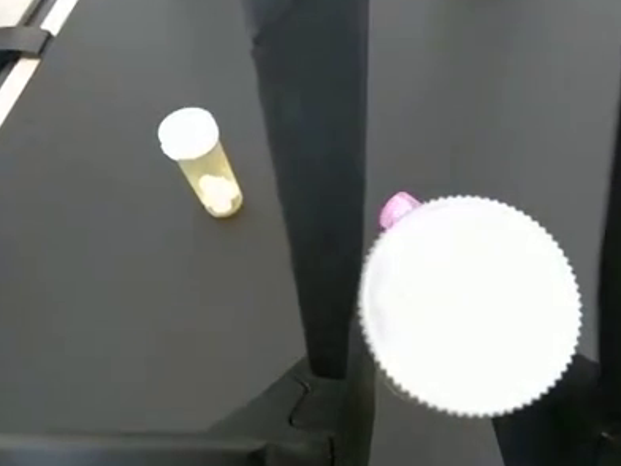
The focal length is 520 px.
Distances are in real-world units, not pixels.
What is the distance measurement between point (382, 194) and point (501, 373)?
0.236 metres

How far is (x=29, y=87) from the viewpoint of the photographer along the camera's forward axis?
383mm

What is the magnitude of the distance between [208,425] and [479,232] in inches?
8.14

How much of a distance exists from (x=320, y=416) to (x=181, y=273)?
233mm

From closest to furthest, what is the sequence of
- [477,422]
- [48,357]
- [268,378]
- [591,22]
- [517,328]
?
[517,328]
[477,422]
[268,378]
[48,357]
[591,22]

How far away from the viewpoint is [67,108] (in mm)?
367

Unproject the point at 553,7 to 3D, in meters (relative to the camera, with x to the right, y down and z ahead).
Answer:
(0.178, -0.166, 0.356)

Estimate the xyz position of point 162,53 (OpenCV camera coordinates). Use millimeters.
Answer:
(-105, -129, 384)

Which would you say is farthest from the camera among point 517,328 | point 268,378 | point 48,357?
point 48,357

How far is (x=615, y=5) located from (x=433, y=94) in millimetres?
163

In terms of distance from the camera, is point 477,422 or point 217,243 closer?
point 477,422

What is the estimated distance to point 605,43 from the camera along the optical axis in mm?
329

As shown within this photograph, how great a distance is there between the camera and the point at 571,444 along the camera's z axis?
0.061 m

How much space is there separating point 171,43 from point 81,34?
0.074 m

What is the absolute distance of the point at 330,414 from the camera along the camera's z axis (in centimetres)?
6.2

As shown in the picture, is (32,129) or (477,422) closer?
(477,422)

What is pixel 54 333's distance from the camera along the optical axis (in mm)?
276

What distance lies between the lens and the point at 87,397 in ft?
0.838

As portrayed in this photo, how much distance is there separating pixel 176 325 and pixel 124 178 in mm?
108

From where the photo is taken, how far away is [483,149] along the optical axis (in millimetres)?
298

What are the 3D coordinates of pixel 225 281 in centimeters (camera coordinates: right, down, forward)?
(-4.3, 2.6, 27.7)

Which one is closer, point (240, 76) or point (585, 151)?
point (585, 151)

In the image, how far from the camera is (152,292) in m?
0.281
